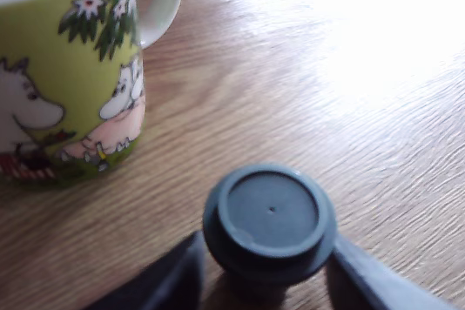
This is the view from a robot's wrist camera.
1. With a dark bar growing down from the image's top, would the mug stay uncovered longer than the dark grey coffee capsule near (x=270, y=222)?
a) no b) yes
a
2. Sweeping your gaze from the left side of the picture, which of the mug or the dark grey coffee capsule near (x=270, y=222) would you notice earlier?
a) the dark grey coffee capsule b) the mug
b
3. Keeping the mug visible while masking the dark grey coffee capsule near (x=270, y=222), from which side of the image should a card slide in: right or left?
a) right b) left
a
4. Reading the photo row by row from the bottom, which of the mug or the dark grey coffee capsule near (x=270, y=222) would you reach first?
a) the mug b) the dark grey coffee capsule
b
